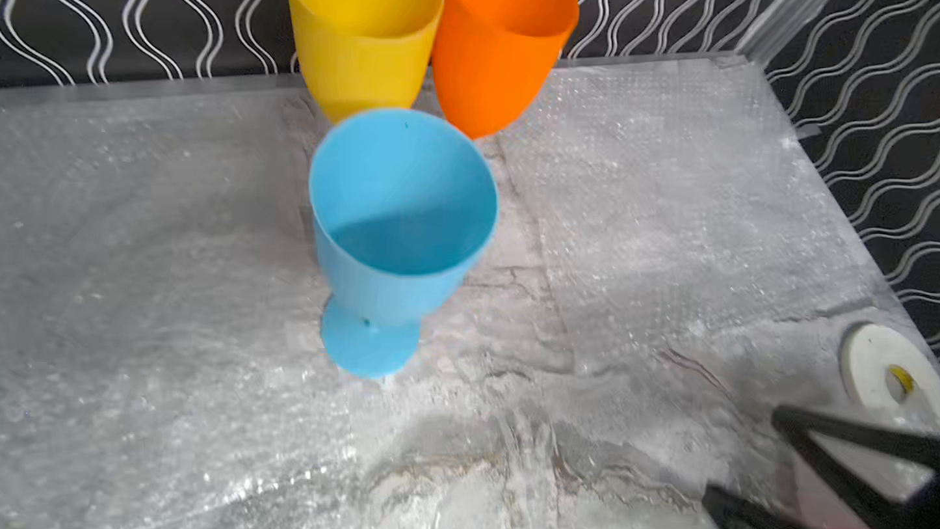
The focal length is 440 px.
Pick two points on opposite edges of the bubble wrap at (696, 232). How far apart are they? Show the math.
Physical size ≈ 32.0 cm
Edges: (635, 64), (730, 326)
Apparent size = √((730 - 635)² + (326 - 64)²) = 279 px
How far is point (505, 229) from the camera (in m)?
0.402
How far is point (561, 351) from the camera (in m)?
0.372
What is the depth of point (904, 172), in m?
0.514
